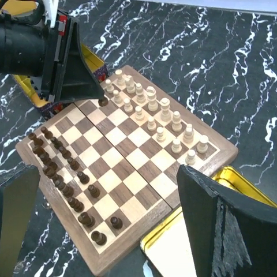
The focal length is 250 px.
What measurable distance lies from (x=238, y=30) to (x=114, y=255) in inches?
20.91

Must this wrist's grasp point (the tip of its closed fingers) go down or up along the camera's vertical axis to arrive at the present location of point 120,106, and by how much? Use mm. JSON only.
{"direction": "up", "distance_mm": 79}

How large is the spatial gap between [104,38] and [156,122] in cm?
31.2

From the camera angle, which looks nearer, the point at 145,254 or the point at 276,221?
the point at 276,221

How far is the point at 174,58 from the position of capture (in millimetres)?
560

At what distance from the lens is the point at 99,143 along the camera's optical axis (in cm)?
44.2

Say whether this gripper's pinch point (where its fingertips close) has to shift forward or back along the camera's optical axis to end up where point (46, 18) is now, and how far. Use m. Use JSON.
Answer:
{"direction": "forward", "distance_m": 0.104}

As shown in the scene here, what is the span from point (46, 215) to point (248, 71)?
46.7 centimetres

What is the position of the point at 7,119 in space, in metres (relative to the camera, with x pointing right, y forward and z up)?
(-0.295, 0.540, 0.042)

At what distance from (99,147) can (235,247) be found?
0.37m

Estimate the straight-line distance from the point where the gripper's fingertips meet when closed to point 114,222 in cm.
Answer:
22.1

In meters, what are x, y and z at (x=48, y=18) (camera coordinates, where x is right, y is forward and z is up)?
(-0.091, 0.248, 0.122)

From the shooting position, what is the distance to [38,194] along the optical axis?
1.429 ft

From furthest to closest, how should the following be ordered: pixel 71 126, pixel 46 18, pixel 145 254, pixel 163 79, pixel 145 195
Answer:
1. pixel 163 79
2. pixel 71 126
3. pixel 145 195
4. pixel 145 254
5. pixel 46 18

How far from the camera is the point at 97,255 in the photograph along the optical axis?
0.35m

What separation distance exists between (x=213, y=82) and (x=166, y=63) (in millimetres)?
112

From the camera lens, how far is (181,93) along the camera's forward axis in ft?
1.66

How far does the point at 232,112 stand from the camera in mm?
467

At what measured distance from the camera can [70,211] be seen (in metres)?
0.39

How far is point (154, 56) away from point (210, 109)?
0.19 meters

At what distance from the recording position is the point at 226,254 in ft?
0.28

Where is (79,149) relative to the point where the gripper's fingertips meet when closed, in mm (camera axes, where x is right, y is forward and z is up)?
(-86, 294, -1)

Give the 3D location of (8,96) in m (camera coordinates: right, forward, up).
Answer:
(-0.313, 0.578, 0.101)

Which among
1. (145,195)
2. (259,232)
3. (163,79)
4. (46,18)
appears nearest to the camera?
(259,232)

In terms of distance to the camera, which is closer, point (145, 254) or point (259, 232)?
point (259, 232)

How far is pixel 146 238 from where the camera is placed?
0.34 m

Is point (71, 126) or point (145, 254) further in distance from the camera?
point (71, 126)
